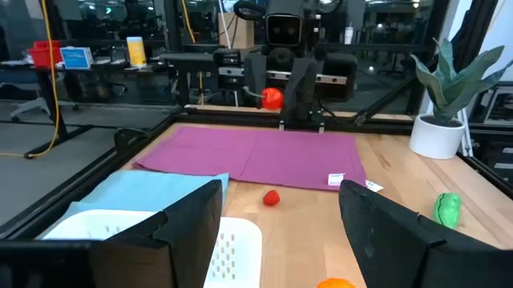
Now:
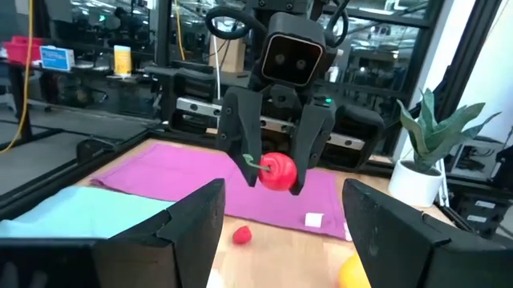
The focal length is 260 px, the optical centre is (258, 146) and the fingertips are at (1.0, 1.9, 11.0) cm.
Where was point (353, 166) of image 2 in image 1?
[371, 126]
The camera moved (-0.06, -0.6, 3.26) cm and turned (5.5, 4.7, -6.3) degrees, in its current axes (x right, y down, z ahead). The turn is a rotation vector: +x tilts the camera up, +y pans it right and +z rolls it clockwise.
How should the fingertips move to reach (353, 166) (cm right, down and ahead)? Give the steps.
In image 1: (371, 126)
Lens distortion: small
Without the rotation = (371, 126) rotated by (-5.5, -4.7, 6.3) degrees = (347, 162)
Parallax in x = 347 - 353 = -6 px, too small to triangulate
Estimated depth: about 25.7 cm
Right of the camera = (x - centre x) * depth / focal length = (353 - 258) * 25.7 / 260 = 9.4 cm
Down from the camera = (y - centre y) * depth / focal length = (166 - 146) * 25.7 / 260 = 2.0 cm
From the fingertips = (right, down, depth) - fingertips = (9.4, 2.0, 25.7) - (1.0, 1.9, 11.0) = (8.4, 0.1, 14.7) cm
Would closing now pinch that exact spot? no
